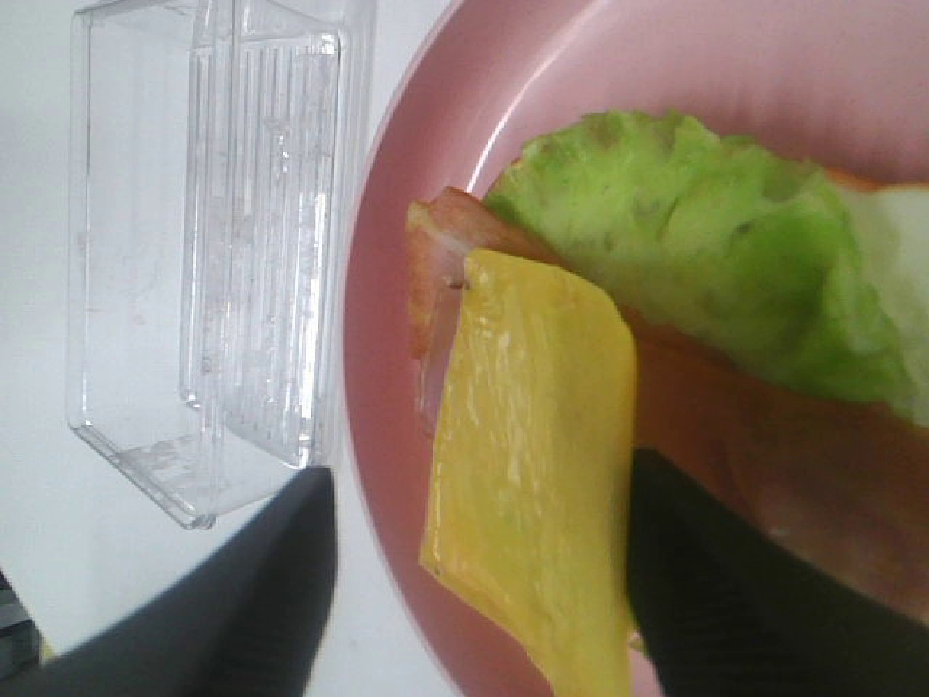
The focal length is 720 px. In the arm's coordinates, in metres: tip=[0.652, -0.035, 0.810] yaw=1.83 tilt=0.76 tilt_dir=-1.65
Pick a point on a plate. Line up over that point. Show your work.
Plate: pixel (823, 79)
Where the gripper would land: (489, 498)
Gap right in the picture: about 0.030 m
Gap up in the picture: about 0.076 m
Picture right, in the arm's axes = (cos(yaw), sin(yaw)) = (cos(1.83), sin(1.83)) = (-0.256, 0.967)
Picture up, in the arm's axes = (-sin(yaw), cos(yaw)) = (-0.967, -0.256)
Move = gap right * picture right + gap up * picture up = 0.030 * (-0.256, 0.967) + 0.076 * (-0.967, -0.256) = (-0.081, 0.010) m
New position = tip + move = (0.652, -0.035) + (-0.081, 0.010) = (0.571, -0.025) m
Distance to move = sqrt((-0.081)^2 + 0.010^2) = 0.082 m
Already lined up (within 0.02 m)? 0.082 >= 0.02, so no
